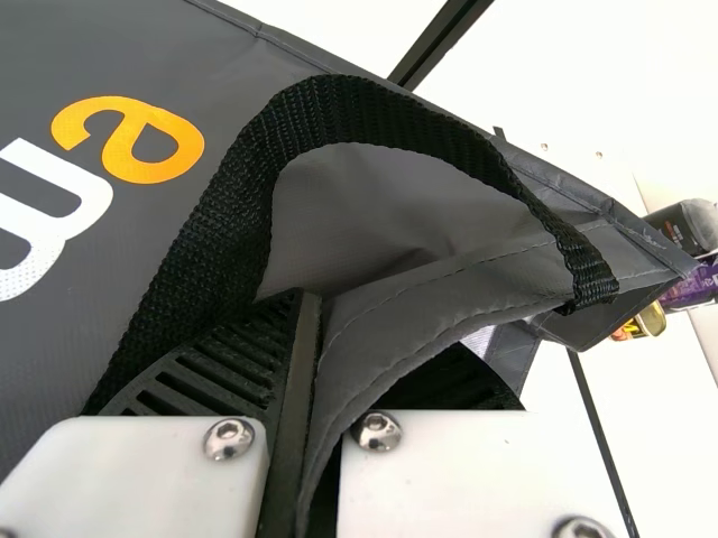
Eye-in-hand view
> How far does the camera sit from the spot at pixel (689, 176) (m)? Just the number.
0.645
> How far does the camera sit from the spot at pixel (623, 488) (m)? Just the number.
0.457
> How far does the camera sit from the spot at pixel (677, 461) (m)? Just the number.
0.512
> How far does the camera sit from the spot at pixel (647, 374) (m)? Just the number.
0.541
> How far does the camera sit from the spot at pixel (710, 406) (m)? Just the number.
0.583
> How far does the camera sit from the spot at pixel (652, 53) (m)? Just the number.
0.491
